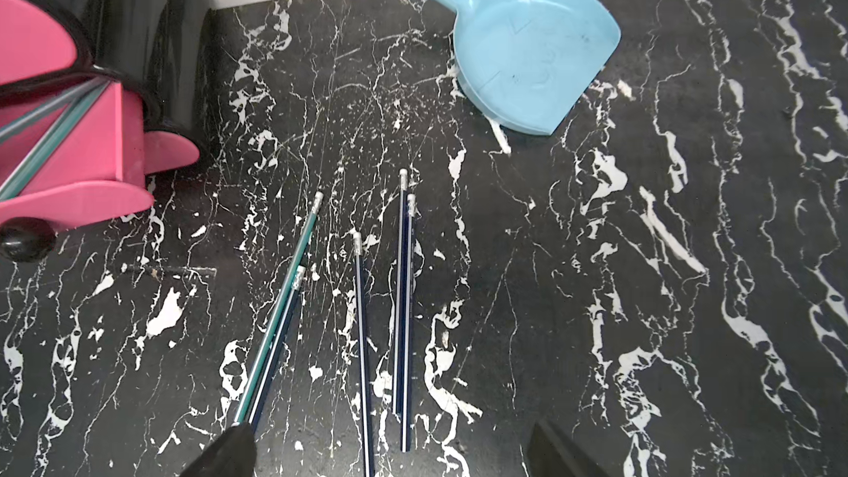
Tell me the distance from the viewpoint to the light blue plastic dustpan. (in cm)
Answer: 32.7
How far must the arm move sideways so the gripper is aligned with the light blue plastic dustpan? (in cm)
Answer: right 13.3
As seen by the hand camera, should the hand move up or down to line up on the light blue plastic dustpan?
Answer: up
